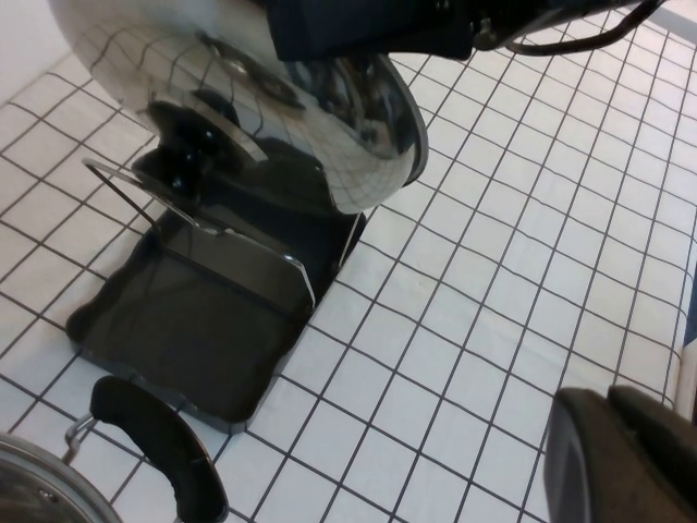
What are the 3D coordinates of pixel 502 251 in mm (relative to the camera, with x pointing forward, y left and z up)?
(601, -144, 17)

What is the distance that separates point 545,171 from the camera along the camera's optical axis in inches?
26.49

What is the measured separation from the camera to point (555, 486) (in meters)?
0.11

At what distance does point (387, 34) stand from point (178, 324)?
1.043 feet

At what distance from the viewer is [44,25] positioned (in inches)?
23.21

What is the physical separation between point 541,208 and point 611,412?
569mm

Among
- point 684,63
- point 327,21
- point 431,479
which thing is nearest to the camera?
point 327,21

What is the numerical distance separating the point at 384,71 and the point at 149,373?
28.4 centimetres

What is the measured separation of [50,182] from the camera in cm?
56.8

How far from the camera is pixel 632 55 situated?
826 millimetres

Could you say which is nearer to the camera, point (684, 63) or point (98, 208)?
point (98, 208)

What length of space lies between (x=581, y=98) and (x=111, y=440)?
0.61 meters

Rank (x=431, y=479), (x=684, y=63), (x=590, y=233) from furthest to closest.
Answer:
1. (x=684, y=63)
2. (x=590, y=233)
3. (x=431, y=479)

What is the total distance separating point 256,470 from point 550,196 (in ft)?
1.29

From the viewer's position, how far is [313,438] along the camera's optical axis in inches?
18.52

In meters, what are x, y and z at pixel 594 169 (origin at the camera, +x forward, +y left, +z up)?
(0.689, -0.259, 0.105)

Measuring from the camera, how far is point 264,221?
57.7 centimetres

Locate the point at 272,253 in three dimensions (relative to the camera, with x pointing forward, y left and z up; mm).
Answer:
(555, 61, 14)

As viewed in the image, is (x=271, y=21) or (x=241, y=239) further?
(x=241, y=239)

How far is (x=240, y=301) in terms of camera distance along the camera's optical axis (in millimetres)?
530

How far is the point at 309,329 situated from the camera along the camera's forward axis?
521mm

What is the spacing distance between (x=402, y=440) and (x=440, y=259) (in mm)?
173

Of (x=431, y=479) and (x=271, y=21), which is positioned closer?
(x=271, y=21)
